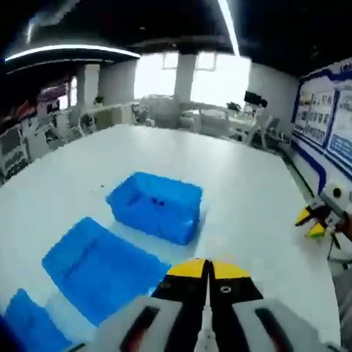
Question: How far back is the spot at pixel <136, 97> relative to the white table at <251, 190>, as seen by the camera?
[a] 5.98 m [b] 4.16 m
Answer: b

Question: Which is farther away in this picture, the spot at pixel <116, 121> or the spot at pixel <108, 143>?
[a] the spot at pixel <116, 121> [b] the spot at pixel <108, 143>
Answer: a

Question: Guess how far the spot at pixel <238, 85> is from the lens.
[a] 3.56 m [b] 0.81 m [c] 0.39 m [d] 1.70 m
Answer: a

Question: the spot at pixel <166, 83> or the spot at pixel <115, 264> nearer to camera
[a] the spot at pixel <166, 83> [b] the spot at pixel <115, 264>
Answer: b

